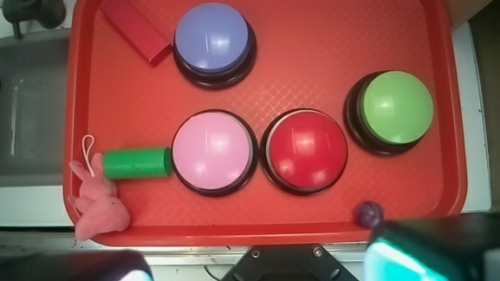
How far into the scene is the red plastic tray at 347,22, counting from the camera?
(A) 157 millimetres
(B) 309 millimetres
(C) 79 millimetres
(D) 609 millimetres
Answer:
(B) 309 millimetres
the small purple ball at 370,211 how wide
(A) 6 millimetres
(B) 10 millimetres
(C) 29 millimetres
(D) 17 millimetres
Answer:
(C) 29 millimetres
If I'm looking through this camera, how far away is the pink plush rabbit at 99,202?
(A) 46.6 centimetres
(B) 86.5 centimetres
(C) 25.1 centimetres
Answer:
(C) 25.1 centimetres
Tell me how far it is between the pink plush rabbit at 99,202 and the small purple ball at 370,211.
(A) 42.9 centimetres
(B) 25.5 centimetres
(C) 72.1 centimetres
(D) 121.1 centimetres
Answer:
(B) 25.5 centimetres
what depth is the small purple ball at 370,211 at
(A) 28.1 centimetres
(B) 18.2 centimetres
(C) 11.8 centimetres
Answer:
(A) 28.1 centimetres
